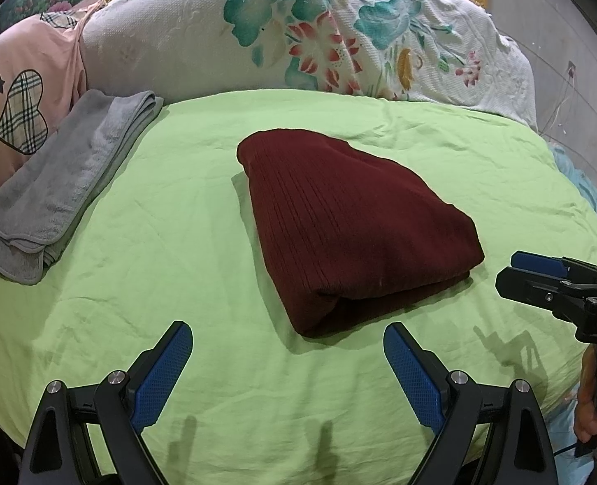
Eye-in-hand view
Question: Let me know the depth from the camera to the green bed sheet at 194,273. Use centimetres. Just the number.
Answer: 24.9

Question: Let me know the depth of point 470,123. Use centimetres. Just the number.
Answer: 51.9

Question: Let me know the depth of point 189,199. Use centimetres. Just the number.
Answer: 32.7

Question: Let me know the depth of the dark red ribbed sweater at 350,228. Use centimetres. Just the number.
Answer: 19.7

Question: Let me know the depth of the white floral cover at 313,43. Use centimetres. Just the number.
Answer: 45.7

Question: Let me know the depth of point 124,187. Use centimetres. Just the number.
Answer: 34.8

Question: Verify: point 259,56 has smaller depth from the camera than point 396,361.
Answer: no

